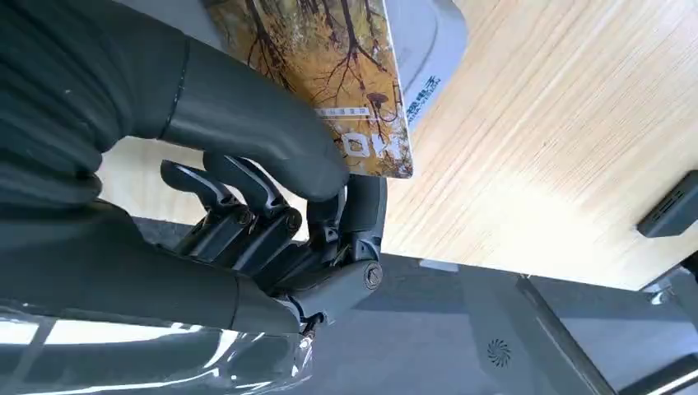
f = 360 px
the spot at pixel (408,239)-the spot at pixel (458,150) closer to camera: The spot at pixel (458,150)
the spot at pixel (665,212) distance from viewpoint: 0.314 meters
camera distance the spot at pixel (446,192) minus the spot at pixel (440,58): 0.100 meters
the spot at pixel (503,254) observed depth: 0.309 meters
